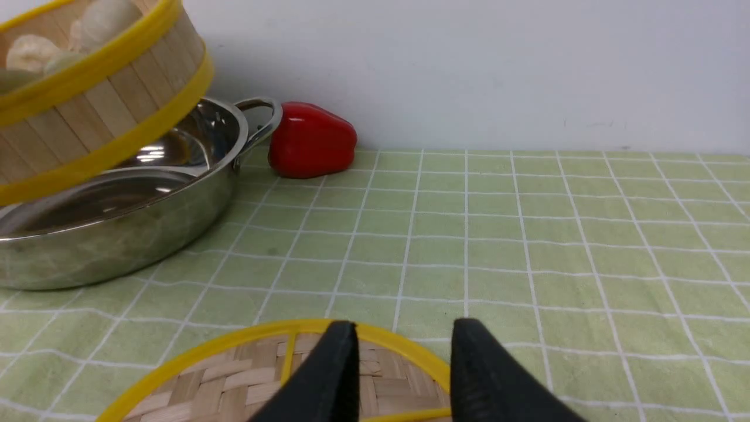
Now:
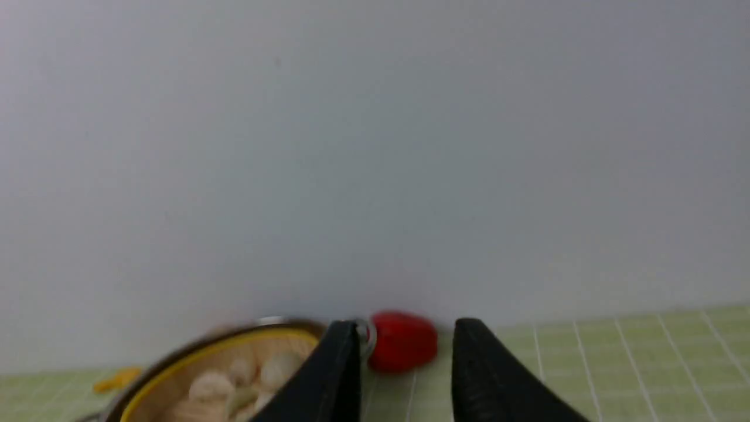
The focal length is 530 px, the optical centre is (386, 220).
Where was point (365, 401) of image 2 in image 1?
[258, 199]
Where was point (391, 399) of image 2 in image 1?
[289, 200]
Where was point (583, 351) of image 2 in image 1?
[516, 177]
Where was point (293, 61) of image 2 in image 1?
out of view
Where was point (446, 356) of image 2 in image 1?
[362, 169]
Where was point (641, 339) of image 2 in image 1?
[580, 171]
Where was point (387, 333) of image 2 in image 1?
[297, 120]
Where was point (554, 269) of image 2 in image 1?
[501, 84]
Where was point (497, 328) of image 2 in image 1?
[424, 151]
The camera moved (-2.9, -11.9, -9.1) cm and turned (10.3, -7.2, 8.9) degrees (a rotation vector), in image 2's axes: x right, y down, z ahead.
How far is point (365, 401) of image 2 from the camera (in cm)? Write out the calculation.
Same point in image 1: (258, 199)
Lens distortion: small
Without the rotation = (258, 199) rotated by (-10.3, 7.2, -8.9) degrees = (331, 309)
Shift in y = 309 - 401 = -92 px
Pixels from centre = 309 - 220 = 89 px
Depth = (focal length × move down - pixels from centre × move ahead) / shift = (530 × (-11.9) - 89 × (-9.1)) / (-92) = (-6307 - (-809.9)) / (-92) = -5497.1 / (-92) = 59.8 cm
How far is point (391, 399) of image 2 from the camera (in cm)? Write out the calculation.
Same point in image 1: (289, 200)
Lens distortion: small
Without the rotation = (289, 200) rotated by (-10.3, 7.2, -8.9) degrees = (361, 305)
Shift in y = 305 - 399 = -94 px
Pixels from centre = 305 - 220 = 85 px
Depth = (focal length × move down - pixels from centre × move ahead) / shift = (530 × (-11.9) - 85 × (-9.1)) / (-94) = (-6307 - (-773.5)) / (-94) = -5533.5 / (-94) = 58.9 cm
